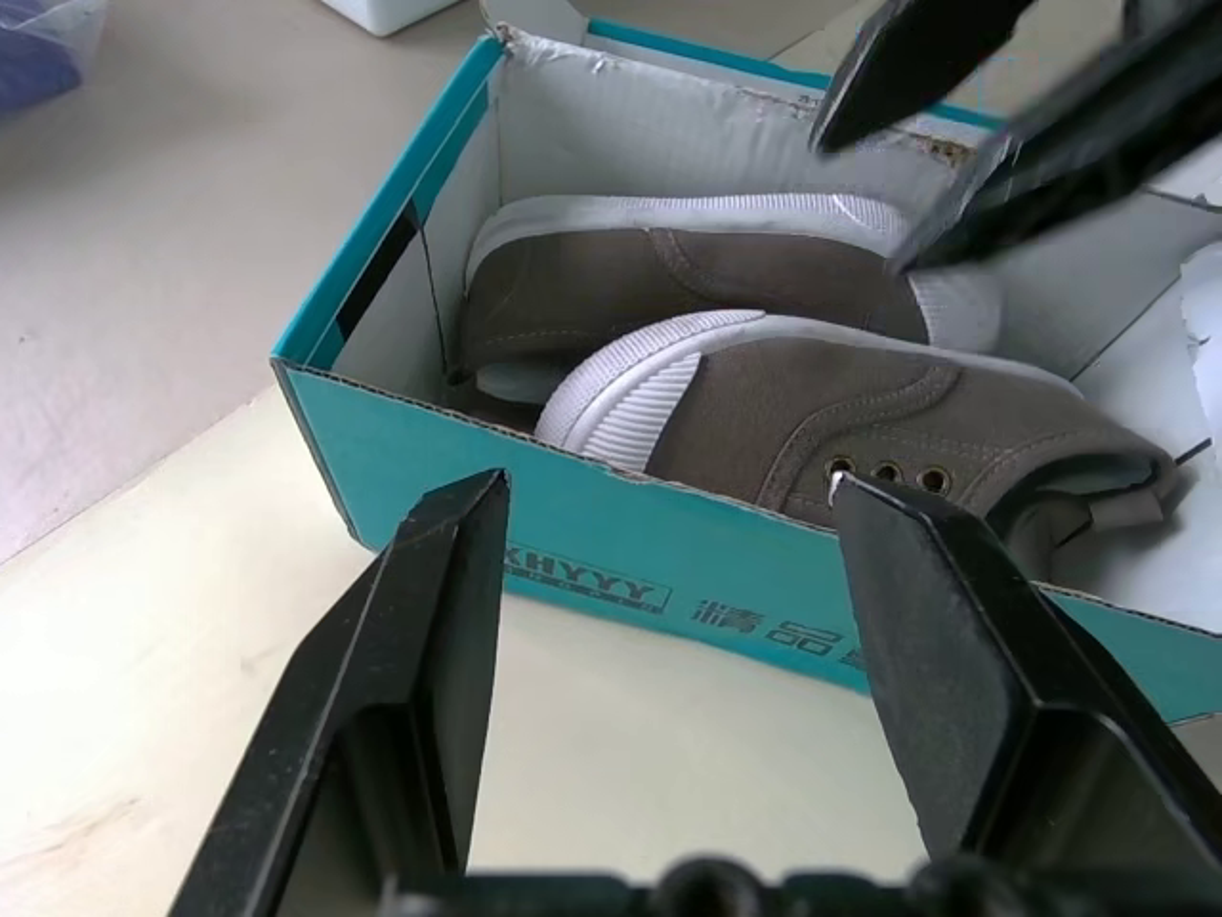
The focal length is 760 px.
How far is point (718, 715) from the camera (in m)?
0.208
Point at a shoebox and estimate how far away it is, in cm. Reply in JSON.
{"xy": [562, 104], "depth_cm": 22.3}
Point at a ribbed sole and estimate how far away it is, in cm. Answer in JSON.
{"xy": [613, 405], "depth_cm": 17.9}
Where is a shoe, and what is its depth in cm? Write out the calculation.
Pixel: (566, 272)
Edges: (465, 301), (1000, 294)
Apparent size = sqrt((1000 - 465)^2 + (301 - 294)^2) = 535 px
Physical size: about 15.7 cm
Depth = focal length * physical size / apparent size = 760 * 15.7 / 535 = 22.3 cm
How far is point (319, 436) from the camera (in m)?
0.164
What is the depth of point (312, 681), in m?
0.064
